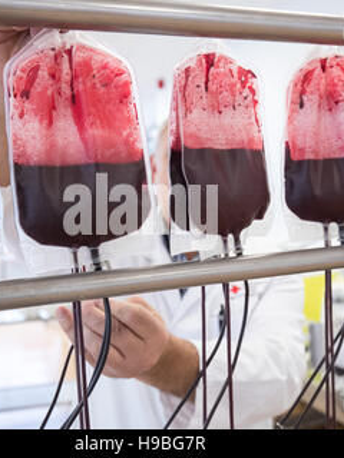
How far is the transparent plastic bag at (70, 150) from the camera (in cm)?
41.6
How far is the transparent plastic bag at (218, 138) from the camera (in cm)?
46.8
